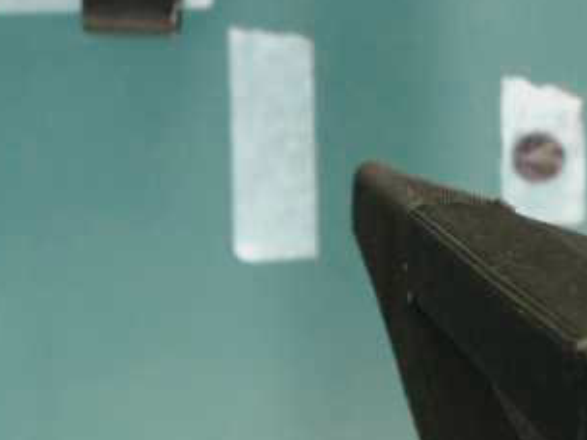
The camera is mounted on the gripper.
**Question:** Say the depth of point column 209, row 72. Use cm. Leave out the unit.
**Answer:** 26.9

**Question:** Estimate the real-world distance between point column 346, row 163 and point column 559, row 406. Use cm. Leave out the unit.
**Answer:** 18.3

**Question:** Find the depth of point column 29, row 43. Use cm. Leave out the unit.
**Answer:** 26.6

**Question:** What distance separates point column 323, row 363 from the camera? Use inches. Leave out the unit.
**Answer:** 10.9

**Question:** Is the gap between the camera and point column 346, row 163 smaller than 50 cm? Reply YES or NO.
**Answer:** YES

